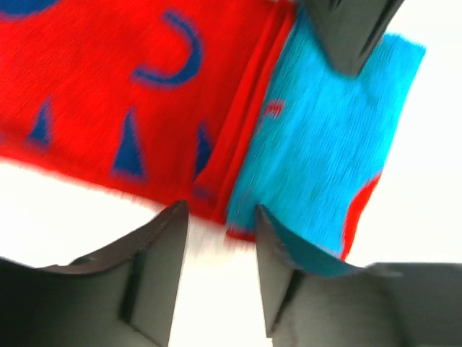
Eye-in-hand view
Input: To center the gripper on the red towel at x=133, y=97, go left or right?
Output: left
Input: Is the gripper going to be short of the red towel at x=133, y=97 even after moving 0.02 meters in the direction it points? True or false?
Output: true
